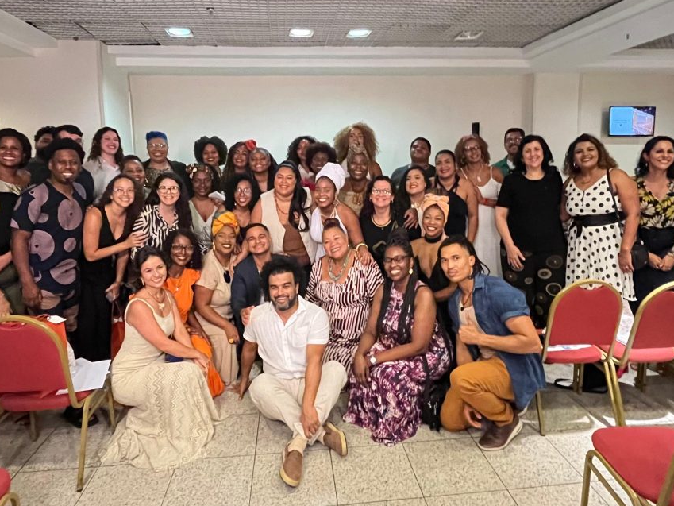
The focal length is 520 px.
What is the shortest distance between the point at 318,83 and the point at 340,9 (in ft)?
8.10

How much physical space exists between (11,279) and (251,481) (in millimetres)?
1768

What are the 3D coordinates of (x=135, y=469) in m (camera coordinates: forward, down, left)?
(2.61, 1.10, 1.03)

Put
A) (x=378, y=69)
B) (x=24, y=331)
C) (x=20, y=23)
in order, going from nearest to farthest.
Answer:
(x=24, y=331)
(x=20, y=23)
(x=378, y=69)

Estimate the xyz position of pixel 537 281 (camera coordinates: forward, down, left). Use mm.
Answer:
(3631, 192, -1351)

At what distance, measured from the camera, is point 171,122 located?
651 centimetres

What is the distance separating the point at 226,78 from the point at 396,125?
2305 millimetres

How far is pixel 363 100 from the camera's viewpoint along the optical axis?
682cm

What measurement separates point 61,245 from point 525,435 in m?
2.84

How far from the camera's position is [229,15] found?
438cm

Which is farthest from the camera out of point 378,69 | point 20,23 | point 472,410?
point 378,69

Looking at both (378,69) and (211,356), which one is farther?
(378,69)

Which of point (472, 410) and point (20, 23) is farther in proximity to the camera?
point (20, 23)

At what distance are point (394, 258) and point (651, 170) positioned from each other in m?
1.93

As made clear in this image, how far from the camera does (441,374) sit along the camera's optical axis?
10.0ft

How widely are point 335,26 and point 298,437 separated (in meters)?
3.75

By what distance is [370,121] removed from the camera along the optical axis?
6.89 metres

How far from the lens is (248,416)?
3.14 metres

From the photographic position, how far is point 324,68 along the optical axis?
6097 millimetres

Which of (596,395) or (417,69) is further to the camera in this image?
(417,69)

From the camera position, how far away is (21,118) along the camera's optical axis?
5.16 m

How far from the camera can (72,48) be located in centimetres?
508

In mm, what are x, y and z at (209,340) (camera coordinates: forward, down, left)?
(3491, 593, 866)
